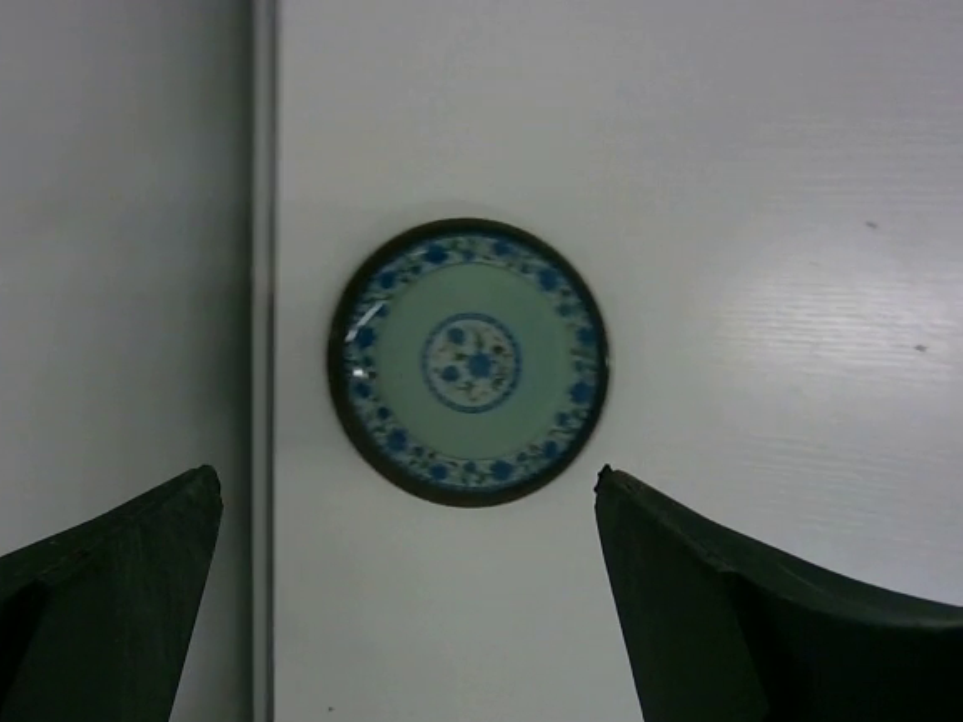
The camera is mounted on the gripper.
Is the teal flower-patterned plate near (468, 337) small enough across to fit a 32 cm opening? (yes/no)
Yes.
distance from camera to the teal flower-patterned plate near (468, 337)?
About 35 cm.
